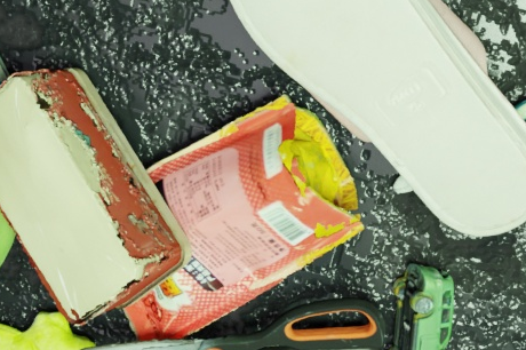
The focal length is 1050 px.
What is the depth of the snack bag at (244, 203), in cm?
75.6
